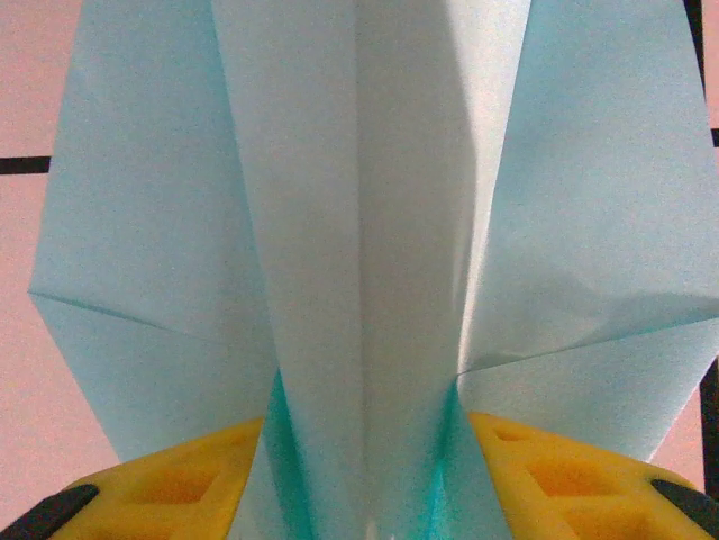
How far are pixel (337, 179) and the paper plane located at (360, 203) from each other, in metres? 0.006 m.
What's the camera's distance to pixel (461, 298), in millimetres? 91 mm.
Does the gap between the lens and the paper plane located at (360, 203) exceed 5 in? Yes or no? No.
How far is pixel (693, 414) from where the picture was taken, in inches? 3.5 in.
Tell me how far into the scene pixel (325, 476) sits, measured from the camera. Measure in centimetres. 8.9 cm.
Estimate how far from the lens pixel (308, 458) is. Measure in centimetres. 9.0 cm.
